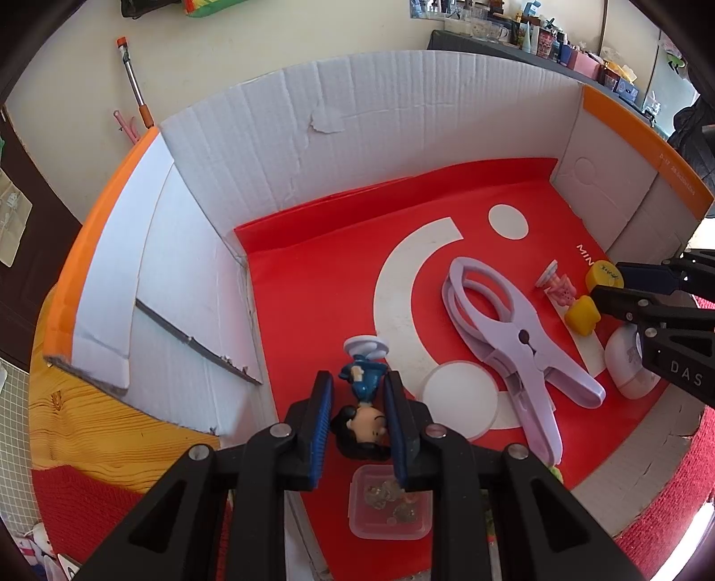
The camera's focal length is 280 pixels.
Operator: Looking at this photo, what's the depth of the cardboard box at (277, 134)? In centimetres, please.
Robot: approx. 11.0 cm
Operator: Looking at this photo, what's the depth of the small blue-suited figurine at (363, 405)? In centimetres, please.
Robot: approx. 10.4 cm
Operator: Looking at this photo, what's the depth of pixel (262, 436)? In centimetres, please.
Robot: approx. 7.2 cm
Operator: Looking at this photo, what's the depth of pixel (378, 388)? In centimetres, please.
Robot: approx. 11.0 cm
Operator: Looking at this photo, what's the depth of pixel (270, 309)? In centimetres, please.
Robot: approx. 15.1 cm
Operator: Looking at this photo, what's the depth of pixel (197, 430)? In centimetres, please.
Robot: approx. 7.1 cm
